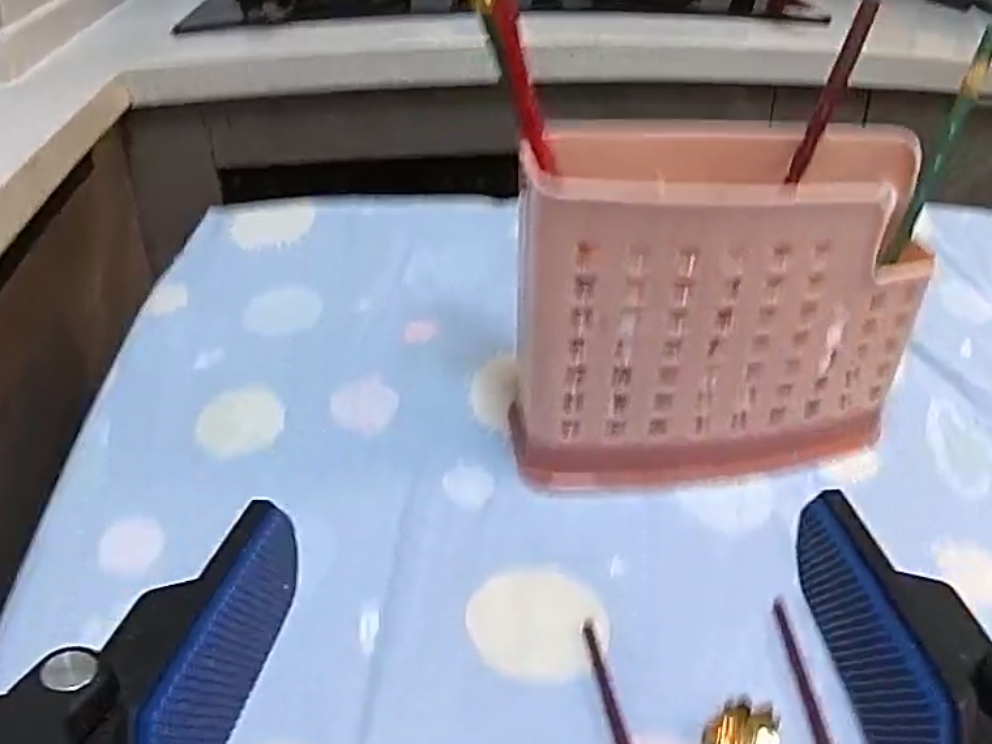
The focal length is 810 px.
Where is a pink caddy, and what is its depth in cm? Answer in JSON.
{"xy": [701, 306], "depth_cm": 30.6}
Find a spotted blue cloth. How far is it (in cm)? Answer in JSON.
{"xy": [306, 458], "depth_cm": 35.7}
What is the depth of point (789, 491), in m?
0.351
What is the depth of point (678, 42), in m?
0.774
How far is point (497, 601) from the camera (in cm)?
29.7
